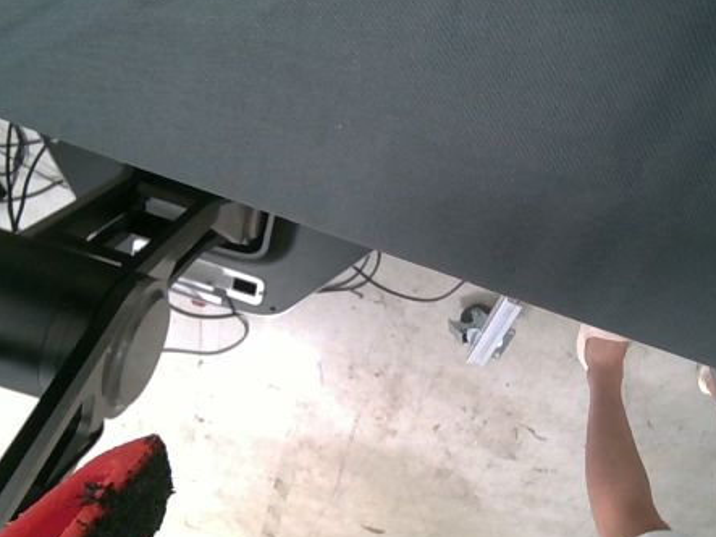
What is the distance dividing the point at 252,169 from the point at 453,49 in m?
0.069

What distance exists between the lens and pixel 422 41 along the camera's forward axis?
160mm

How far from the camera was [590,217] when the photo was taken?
0.178 metres

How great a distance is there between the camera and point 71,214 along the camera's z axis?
631 millimetres

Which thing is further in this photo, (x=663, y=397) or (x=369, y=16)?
(x=663, y=397)

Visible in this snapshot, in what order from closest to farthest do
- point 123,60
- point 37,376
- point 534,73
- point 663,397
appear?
point 534,73, point 123,60, point 37,376, point 663,397

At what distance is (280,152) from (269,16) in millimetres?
38

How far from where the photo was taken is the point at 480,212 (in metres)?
0.185

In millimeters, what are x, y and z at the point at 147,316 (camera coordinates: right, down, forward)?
(-168, 39, 517)

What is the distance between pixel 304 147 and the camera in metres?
0.185

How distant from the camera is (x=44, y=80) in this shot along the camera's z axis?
7.44 inches

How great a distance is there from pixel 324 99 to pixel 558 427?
146.2cm

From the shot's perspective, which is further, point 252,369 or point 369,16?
point 252,369

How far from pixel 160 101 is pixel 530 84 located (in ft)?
0.338

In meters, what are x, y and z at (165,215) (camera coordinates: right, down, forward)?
(-0.231, -0.062, 0.784)

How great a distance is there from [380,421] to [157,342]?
1132 mm

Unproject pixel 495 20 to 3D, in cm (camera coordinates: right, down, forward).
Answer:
(3.4, -6.0, 15.3)

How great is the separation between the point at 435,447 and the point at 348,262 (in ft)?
2.860

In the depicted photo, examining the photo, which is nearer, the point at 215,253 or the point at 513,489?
the point at 215,253

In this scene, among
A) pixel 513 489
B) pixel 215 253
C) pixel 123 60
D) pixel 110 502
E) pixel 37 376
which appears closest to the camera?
pixel 110 502

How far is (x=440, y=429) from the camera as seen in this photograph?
1576 mm

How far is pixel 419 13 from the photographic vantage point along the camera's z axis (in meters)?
0.156

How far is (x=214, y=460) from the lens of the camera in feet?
6.189
